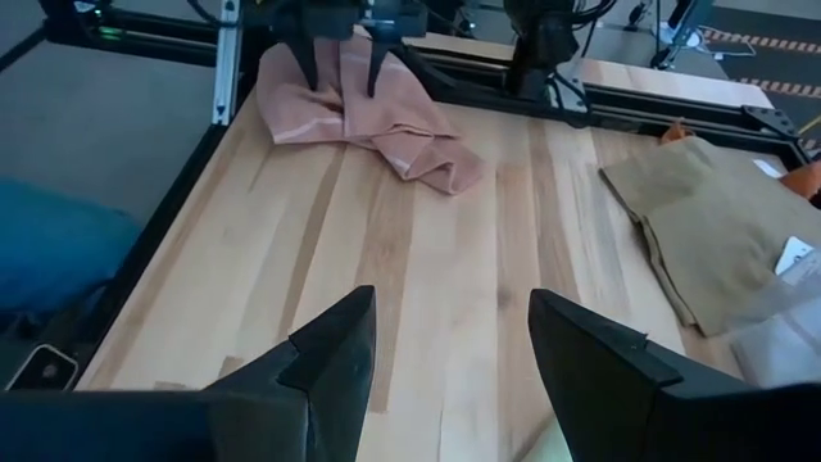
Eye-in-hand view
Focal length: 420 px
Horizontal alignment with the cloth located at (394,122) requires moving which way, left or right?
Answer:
left
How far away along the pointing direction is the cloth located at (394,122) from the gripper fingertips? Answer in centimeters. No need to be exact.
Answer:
41
